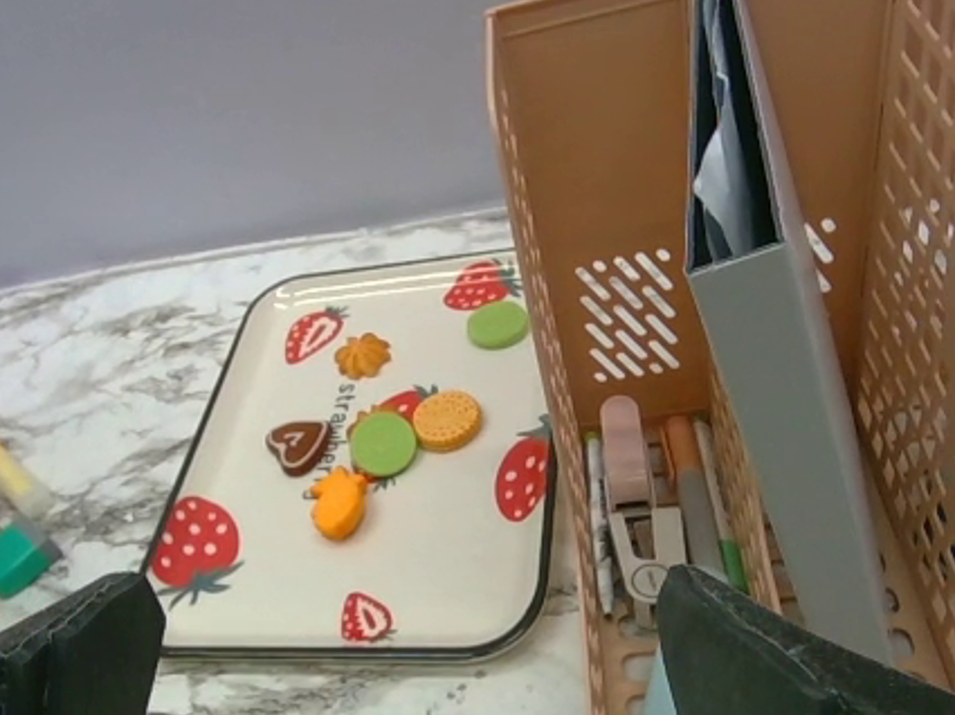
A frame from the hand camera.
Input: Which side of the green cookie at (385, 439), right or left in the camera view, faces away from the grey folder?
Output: left
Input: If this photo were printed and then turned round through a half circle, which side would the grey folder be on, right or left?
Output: left
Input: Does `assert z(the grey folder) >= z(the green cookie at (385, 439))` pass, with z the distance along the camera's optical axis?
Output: no
